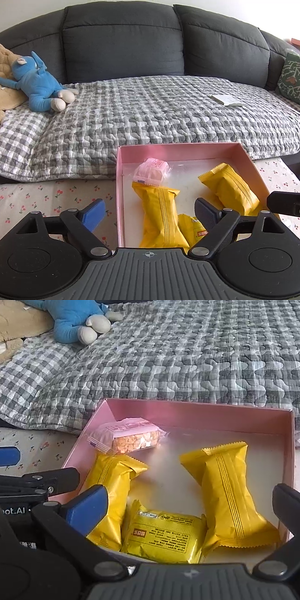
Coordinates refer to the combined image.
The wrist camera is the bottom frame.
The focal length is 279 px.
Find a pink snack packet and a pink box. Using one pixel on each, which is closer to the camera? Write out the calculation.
Pink snack packet: pixel (127, 440), depth ~ 31.0 cm
Pink box: pixel (290, 452), depth ~ 27.0 cm
Compare the depths: 27.0 < 31.0
Closer: pink box
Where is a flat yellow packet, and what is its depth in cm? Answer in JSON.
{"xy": [164, 536], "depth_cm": 24.4}
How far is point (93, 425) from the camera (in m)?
0.351
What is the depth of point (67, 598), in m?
0.043
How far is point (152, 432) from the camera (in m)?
0.340
